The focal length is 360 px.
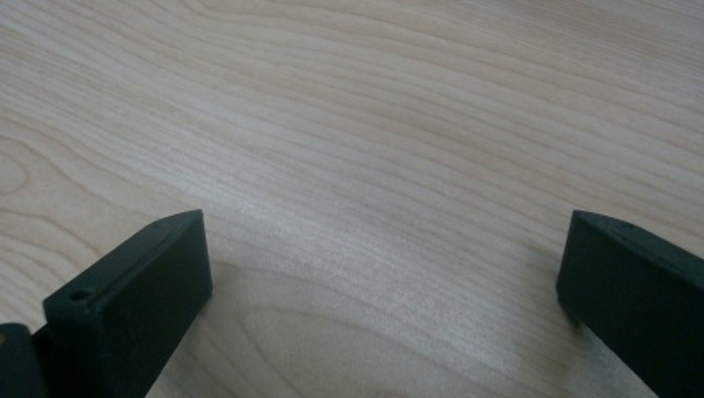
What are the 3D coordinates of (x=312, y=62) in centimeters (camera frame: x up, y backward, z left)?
(5.0, -13.0, 1.4)

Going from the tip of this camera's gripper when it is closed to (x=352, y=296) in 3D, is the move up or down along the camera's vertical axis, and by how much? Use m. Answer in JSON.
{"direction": "down", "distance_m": 0.017}

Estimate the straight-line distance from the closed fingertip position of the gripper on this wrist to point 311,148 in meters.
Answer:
0.033

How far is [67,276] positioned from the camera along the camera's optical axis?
9.8 centimetres

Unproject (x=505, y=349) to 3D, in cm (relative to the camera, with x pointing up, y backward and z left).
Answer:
(-3.7, -8.8, -3.8)

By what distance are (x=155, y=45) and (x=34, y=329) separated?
0.102 meters

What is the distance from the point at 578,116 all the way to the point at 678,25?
64 mm

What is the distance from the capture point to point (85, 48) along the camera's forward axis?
0.445ft

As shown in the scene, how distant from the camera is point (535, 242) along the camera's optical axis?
10.0cm

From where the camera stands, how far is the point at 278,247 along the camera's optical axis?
101 mm

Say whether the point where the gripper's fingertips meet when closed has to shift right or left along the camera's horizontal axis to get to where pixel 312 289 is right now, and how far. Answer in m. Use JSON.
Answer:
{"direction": "left", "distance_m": 0.019}

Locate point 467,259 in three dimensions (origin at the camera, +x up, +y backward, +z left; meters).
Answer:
(-0.016, -0.098, -0.032)

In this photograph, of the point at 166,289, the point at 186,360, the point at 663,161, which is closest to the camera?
the point at 166,289

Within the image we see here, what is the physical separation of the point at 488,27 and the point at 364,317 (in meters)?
0.117

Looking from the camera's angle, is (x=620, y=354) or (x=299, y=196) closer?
(x=620, y=354)

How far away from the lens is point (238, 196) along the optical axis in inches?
4.24

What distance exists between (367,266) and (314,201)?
2.5 centimetres

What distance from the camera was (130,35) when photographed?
5.45 inches

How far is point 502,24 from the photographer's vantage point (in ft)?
0.451

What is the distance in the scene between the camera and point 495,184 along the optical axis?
0.108 metres

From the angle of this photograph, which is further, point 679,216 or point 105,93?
point 105,93

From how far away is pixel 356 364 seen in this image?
0.287 feet

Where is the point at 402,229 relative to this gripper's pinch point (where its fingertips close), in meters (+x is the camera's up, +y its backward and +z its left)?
(0.000, 0.010, -0.006)

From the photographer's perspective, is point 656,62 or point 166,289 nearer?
point 166,289

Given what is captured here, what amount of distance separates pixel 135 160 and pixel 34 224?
33mm

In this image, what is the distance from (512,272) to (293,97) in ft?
0.289

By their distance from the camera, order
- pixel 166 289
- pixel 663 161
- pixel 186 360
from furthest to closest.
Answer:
1. pixel 663 161
2. pixel 186 360
3. pixel 166 289
